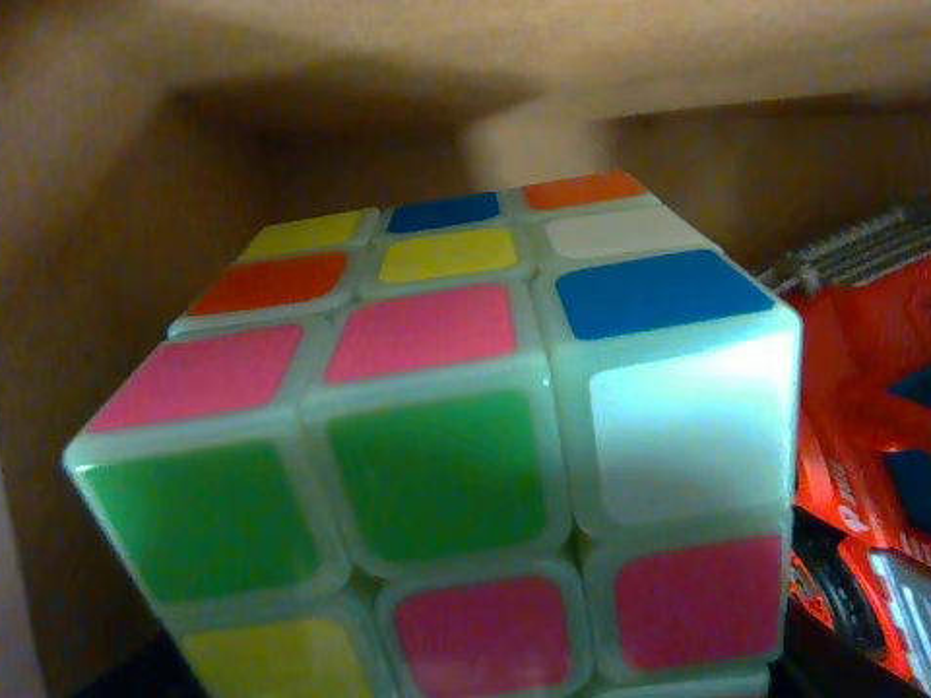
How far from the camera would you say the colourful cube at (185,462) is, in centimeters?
4.9cm.
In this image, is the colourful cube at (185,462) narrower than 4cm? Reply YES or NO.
YES.
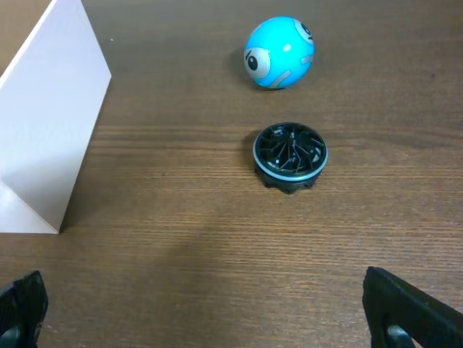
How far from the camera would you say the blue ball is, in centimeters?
25.7cm.
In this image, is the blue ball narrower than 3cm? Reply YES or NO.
NO.
